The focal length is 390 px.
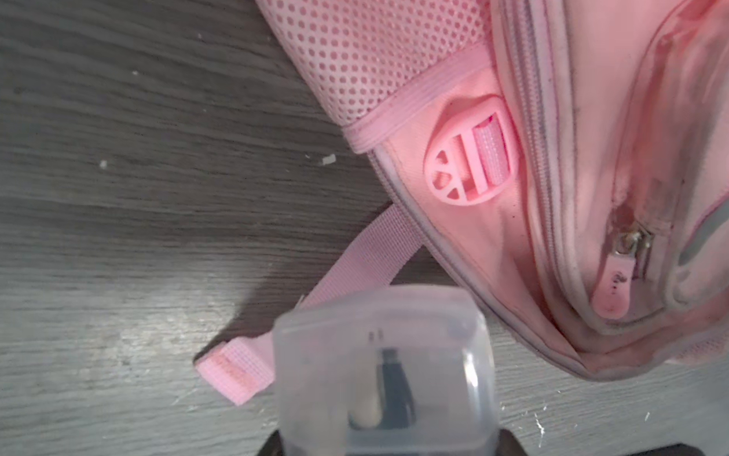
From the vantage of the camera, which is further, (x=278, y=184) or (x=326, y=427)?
(x=278, y=184)

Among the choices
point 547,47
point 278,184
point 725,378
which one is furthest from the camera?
point 725,378

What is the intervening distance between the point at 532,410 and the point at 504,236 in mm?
154

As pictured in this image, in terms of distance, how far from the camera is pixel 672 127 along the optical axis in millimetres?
121

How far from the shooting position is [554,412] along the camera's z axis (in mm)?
267

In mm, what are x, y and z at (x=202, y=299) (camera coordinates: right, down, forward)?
(-59, 24, 145)

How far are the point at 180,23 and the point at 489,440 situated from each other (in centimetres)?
13.8

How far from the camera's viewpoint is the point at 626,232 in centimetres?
14.8

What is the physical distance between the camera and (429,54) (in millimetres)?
129

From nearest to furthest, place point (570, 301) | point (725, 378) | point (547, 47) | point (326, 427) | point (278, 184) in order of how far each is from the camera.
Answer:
point (326, 427), point (547, 47), point (278, 184), point (570, 301), point (725, 378)

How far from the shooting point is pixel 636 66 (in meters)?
0.121

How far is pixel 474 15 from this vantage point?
127 millimetres

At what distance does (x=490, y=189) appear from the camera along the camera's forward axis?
15.2 cm

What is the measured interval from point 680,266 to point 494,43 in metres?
0.114

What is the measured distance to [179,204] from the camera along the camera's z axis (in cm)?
13.5

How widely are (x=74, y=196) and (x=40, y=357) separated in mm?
50

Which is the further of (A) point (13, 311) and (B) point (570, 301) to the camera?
(B) point (570, 301)

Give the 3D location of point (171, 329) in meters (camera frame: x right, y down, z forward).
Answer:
(-0.069, 0.034, 0.143)

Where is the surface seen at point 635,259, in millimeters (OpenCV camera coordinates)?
(110, 12, 151)

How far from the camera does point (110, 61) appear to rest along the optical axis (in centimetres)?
11.9

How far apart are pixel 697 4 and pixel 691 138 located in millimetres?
38

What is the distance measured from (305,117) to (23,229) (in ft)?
0.299

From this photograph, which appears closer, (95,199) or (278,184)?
(95,199)
